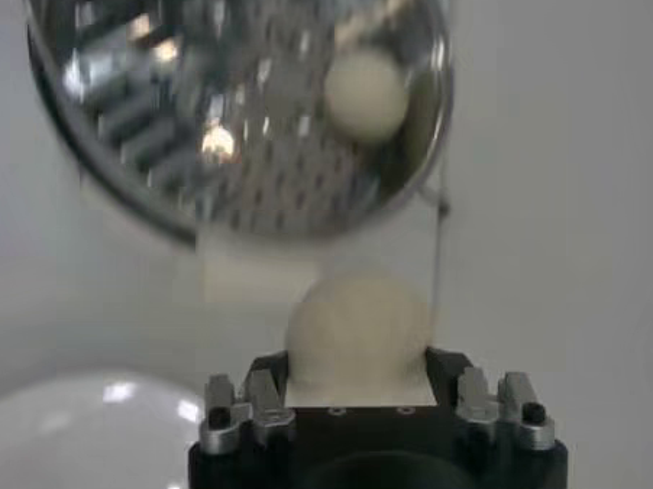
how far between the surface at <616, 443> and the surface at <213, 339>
Best guess: 39.8 centimeters.
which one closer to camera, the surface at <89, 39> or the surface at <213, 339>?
The surface at <89, 39> is nearer the lens.
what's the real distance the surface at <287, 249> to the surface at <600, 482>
approx 37.5 centimeters
